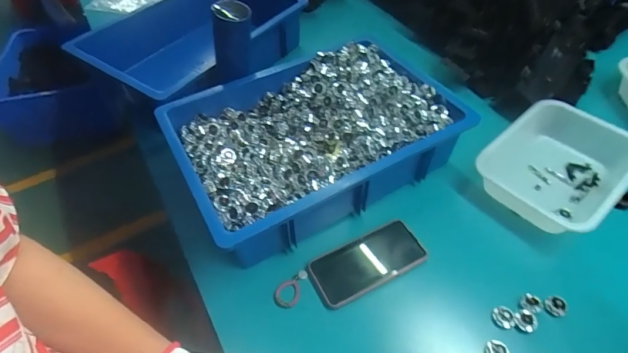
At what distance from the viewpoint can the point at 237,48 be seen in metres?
0.70

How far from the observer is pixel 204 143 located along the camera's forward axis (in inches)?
25.52

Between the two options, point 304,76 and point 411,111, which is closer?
point 411,111

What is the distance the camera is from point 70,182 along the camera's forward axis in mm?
1836

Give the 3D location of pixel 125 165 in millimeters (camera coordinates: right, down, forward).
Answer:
(-937, -54, 1837)

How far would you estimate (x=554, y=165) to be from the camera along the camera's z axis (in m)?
0.72

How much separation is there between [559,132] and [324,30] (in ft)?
2.55

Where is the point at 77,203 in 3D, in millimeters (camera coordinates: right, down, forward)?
(-1178, 133, 1838)

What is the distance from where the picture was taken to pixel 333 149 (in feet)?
2.23

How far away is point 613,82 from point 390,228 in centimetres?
76.3

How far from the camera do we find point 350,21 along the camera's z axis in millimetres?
1182

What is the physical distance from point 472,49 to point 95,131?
1.69m

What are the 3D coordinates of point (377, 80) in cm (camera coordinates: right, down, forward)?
(12.5, -18.9, 72.5)

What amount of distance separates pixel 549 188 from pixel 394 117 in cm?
32.3

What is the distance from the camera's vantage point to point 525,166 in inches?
27.75

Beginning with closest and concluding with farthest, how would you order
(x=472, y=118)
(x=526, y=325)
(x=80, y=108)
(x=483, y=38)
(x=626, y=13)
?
(x=526, y=325)
(x=472, y=118)
(x=483, y=38)
(x=626, y=13)
(x=80, y=108)

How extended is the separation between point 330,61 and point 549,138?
1.530 feet

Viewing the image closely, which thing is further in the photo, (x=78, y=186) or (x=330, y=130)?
(x=78, y=186)

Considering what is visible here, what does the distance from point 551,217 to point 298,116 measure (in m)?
0.46

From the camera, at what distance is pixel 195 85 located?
2.306ft

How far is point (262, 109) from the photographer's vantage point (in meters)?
0.73

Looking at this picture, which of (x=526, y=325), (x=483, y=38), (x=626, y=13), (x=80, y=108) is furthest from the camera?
(x=80, y=108)

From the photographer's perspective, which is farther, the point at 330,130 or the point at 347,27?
the point at 347,27
